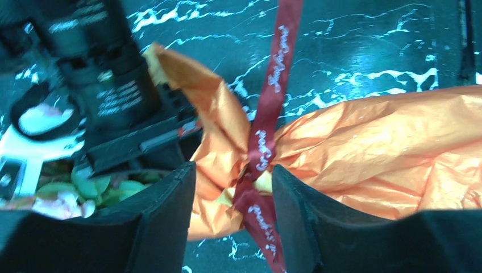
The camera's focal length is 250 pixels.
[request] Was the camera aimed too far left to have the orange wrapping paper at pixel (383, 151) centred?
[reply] yes
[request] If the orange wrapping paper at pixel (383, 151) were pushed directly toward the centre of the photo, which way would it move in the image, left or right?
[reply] left
